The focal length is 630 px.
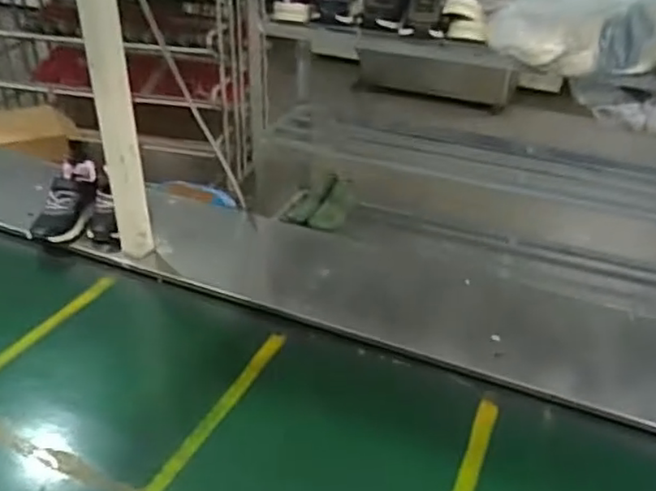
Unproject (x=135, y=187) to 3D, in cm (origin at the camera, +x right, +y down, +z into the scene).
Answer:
(-32.9, -10.0, 109.2)

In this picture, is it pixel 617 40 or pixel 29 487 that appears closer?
pixel 29 487

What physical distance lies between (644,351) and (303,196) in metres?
0.889

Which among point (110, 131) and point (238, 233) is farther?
point (238, 233)

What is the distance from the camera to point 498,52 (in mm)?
1105

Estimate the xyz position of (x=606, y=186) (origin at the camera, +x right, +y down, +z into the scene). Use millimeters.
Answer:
(819, -174, 1813)

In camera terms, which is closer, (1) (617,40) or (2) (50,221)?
(1) (617,40)

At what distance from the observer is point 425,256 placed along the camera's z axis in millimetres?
1861

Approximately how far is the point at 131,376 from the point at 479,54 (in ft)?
2.784

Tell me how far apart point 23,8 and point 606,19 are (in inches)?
93.16

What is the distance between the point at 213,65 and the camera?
90.39 inches

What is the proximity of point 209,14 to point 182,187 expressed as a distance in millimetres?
677

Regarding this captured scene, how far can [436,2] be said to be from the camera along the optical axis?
116.7 centimetres

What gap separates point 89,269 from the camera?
1172 mm

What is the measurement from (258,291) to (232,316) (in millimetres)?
309

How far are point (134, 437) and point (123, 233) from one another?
35.8cm

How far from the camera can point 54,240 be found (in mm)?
1166

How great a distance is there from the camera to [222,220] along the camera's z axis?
1.385m

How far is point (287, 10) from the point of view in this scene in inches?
49.10

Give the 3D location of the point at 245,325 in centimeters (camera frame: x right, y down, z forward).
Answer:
(-14.2, 13.8, 109.0)

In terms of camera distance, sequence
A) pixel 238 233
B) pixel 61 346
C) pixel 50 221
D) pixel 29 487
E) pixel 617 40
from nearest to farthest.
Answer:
1. pixel 29 487
2. pixel 617 40
3. pixel 61 346
4. pixel 50 221
5. pixel 238 233

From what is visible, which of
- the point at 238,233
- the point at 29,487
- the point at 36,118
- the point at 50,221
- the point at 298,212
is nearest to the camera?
the point at 29,487

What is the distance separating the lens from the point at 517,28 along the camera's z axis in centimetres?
108.4
